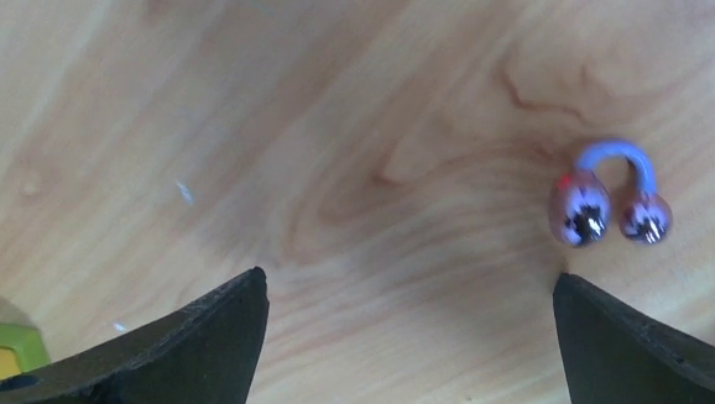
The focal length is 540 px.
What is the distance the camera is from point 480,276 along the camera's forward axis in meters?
0.150

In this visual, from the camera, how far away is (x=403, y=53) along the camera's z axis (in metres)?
0.126

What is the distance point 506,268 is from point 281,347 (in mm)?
80

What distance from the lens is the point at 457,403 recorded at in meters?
0.175

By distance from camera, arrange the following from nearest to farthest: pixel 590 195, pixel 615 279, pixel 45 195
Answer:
pixel 590 195
pixel 615 279
pixel 45 195

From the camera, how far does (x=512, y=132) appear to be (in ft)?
0.422

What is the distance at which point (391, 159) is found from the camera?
139 millimetres

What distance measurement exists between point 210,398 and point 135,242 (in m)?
0.077

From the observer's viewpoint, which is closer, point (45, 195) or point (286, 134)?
point (286, 134)

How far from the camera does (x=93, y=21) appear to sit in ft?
0.459

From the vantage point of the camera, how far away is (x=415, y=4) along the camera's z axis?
121 millimetres

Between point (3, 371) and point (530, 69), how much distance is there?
190mm

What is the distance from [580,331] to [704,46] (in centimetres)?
7.0

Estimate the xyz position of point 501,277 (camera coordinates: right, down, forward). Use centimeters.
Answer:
(4.1, 2.1, 14.8)

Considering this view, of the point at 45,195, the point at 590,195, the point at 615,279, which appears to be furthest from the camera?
the point at 45,195

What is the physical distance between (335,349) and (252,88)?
86 millimetres

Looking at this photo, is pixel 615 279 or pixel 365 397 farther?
pixel 365 397

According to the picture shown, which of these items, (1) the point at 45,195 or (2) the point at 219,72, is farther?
(1) the point at 45,195

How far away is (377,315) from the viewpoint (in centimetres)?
16.4

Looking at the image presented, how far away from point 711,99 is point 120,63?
0.144m

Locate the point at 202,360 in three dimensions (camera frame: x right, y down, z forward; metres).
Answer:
(-0.029, 0.030, 0.105)

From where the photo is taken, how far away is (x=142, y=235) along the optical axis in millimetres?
169

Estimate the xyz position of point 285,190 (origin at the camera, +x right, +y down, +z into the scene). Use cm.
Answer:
(-1.9, -0.3, 15.1)
